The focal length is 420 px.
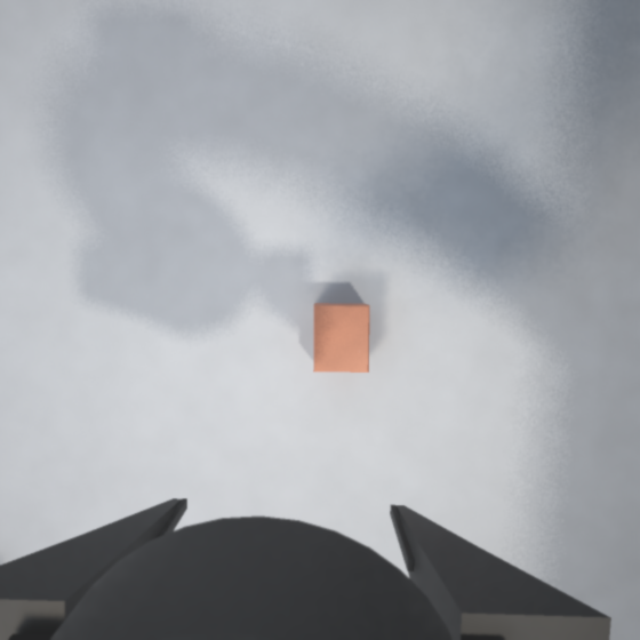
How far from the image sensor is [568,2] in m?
0.273

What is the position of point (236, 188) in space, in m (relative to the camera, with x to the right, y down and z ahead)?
(-0.057, -0.090, 0.283)

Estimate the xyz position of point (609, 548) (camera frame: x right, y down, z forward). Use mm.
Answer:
(210, 165, 301)

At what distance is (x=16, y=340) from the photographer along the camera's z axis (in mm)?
292

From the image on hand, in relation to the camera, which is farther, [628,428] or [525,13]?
[628,428]

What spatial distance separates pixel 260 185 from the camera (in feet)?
0.929

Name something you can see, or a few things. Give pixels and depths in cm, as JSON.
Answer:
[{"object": "block", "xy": [341, 337], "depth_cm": 25.7}]

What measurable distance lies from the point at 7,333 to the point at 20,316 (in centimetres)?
1.5

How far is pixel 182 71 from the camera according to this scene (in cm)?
27.8

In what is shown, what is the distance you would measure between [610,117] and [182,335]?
0.326m

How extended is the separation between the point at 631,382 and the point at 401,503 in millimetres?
183

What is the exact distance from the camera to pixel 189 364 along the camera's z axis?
293mm

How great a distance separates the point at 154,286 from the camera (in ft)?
0.947

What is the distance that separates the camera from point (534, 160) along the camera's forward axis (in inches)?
11.06

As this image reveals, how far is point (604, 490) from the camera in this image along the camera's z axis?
298 millimetres
